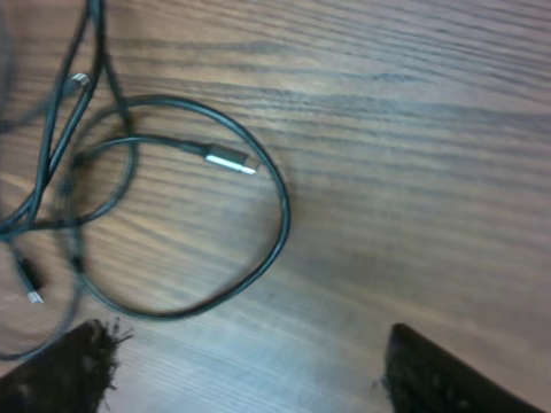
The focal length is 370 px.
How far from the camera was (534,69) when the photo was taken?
19.4 cm

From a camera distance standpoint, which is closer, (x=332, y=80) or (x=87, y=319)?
(x=332, y=80)

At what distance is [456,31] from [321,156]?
0.09 metres

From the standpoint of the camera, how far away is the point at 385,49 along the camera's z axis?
20.1cm

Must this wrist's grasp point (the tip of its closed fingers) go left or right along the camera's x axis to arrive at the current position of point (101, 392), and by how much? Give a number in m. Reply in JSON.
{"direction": "left", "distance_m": 0.036}

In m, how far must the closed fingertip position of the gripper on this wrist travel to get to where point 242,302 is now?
0.14

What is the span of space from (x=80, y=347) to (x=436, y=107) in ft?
0.65

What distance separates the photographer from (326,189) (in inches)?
8.44

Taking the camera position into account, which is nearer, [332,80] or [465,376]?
[465,376]

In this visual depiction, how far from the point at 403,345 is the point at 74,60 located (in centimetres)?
23.9

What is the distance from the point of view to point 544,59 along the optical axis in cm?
19.3

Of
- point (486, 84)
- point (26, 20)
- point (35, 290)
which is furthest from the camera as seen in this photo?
point (35, 290)

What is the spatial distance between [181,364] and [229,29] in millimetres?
209

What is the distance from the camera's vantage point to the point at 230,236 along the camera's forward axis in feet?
0.74

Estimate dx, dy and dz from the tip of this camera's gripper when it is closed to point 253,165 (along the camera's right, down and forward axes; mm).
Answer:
(-7, -58, 123)

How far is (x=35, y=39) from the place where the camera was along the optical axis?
22.3 centimetres

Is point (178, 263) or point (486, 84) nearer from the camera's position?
point (486, 84)

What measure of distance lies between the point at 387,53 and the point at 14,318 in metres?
0.30

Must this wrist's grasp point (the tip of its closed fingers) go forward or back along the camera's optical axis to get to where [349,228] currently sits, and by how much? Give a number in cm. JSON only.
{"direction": "forward", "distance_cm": 12.1}

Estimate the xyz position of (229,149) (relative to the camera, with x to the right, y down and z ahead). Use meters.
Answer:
(-0.027, -0.033, 0.217)

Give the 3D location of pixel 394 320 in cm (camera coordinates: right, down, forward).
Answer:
(6.8, 6.6, 22.0)

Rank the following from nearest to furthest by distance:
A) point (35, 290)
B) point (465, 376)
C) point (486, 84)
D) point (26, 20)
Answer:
point (465, 376) < point (486, 84) < point (26, 20) < point (35, 290)

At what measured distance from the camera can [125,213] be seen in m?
0.23

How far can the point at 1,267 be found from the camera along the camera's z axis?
0.814 ft

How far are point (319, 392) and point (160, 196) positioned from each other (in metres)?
0.16

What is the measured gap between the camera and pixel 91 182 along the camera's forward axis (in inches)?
9.11

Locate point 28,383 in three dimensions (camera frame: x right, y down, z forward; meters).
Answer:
(-0.041, 0.030, 0.059)
